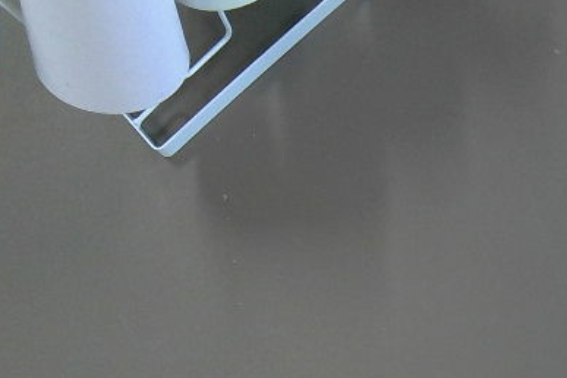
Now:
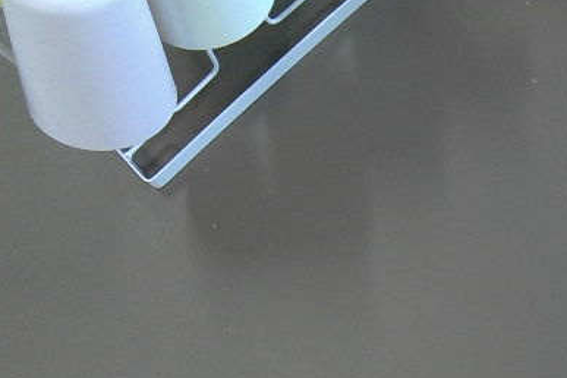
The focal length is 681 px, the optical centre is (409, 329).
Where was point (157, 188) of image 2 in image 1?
[166, 156]
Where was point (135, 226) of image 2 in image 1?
[143, 195]
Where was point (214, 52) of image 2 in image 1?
[226, 14]
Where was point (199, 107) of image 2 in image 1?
[211, 74]
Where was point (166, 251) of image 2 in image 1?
[174, 222]
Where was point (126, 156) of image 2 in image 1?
[135, 122]
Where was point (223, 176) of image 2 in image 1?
[234, 145]
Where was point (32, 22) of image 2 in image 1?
out of view
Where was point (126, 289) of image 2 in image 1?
[133, 260]
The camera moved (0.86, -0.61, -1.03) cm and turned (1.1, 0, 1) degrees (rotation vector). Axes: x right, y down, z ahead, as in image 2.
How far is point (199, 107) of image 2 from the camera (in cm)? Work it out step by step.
Same point in image 1: (211, 74)
Lens distortion: small
Without the rotation = (211, 74) rotated by (-1.1, 0, -1) degrees = (208, 92)
Disparity in y = 92 - 107 = -15 px
Pixels from centre = 92 - 329 = -237 px
Depth = (focal length · move down - pixels from centre · move ahead) / disparity = (681 · (-0.61) - (-237) · (-1.03)) / (-15) = (-415.41 - 244.11) / (-15) = -659.52 / (-15) = 44.0 cm
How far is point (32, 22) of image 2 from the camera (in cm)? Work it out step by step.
Same point in image 1: out of view, so can't triangulate
Depth by eye ≈ 30.2 cm
